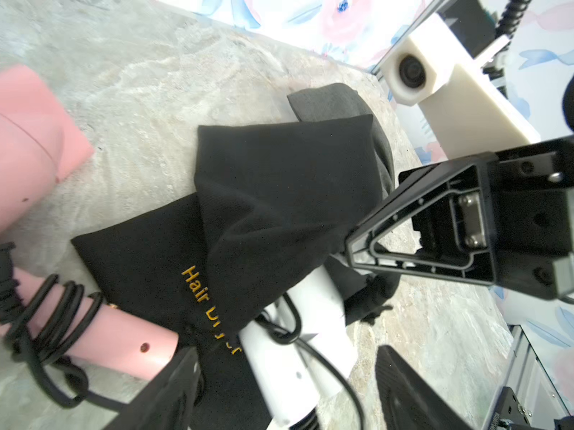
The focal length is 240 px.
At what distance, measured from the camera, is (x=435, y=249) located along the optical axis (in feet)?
0.46

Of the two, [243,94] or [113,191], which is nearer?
[113,191]

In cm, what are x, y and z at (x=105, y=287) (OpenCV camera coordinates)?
(-14.4, 5.4, 19.1)

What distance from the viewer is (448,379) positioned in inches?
14.64

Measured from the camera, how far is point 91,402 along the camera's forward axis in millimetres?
153

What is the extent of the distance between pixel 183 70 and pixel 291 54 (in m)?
0.25

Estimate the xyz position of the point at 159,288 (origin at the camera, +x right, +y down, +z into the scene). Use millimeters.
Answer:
(-111, 60, 210)

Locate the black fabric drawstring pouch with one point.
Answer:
(273, 193)

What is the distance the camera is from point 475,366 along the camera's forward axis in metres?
0.42

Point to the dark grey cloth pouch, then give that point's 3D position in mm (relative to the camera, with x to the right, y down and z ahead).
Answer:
[325,102], at (60, -163, 377)

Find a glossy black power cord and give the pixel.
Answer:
[64,318]

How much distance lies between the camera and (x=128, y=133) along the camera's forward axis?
0.25 metres

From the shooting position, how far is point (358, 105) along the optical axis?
0.40 meters

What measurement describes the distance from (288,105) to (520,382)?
68.4 centimetres

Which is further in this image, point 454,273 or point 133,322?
point 133,322

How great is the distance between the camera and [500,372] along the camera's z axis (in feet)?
1.50

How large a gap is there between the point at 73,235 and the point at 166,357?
121 mm

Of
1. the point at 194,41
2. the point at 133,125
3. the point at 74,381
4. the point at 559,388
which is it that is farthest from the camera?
the point at 559,388

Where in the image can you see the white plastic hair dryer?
(273, 368)

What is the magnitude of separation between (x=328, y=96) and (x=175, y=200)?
0.907ft

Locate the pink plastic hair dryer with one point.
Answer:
(5, 160)

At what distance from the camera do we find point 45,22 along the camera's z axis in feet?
0.82
